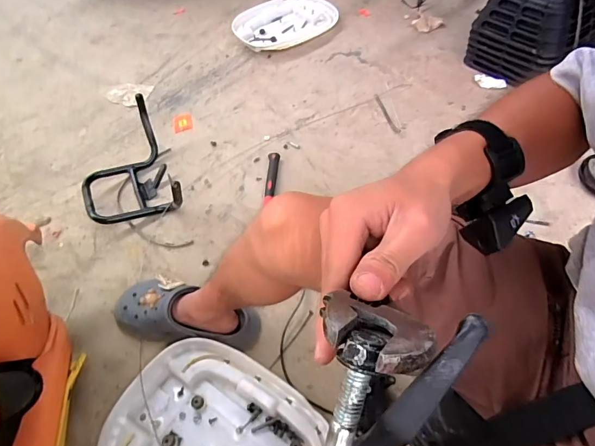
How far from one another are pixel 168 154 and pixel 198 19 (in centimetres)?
70.5

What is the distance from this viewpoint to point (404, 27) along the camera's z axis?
4.193 feet

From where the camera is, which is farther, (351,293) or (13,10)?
(13,10)

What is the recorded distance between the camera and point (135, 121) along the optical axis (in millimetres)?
1129

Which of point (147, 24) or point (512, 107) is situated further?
point (147, 24)

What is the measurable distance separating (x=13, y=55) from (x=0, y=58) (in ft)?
0.161

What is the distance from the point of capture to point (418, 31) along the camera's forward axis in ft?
4.103

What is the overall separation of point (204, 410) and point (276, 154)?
57.0 centimetres

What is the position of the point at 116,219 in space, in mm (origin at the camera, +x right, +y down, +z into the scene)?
(-401, -9, 893)

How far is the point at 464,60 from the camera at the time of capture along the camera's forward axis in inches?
45.19

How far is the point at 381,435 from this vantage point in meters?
0.216

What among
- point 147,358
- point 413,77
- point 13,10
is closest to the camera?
point 147,358

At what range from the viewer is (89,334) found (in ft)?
2.554

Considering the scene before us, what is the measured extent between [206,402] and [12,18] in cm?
166.2

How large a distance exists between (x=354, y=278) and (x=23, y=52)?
165.6 centimetres

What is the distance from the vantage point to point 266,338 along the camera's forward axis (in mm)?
746

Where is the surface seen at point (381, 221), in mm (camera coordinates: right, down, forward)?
(50, -1, 237)

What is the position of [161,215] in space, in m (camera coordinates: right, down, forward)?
(-0.310, -0.018, 0.919)

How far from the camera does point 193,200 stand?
0.944 meters

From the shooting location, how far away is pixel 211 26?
1402 millimetres

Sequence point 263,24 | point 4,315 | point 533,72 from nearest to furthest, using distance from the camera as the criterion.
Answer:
point 4,315, point 533,72, point 263,24

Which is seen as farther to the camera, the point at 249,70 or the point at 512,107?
the point at 249,70

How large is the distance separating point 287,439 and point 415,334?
1.808 feet
